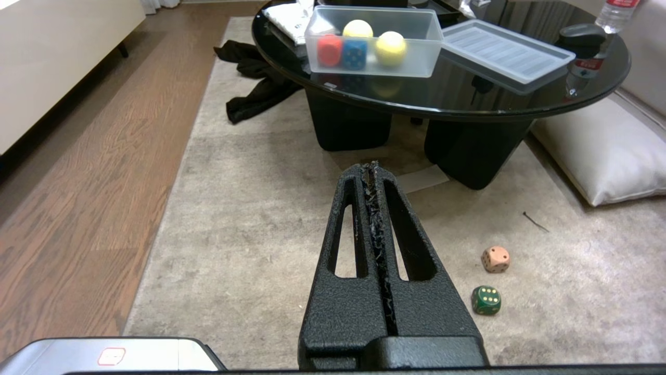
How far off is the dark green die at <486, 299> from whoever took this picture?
around 28.2 inches
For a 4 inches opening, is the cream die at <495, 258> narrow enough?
yep
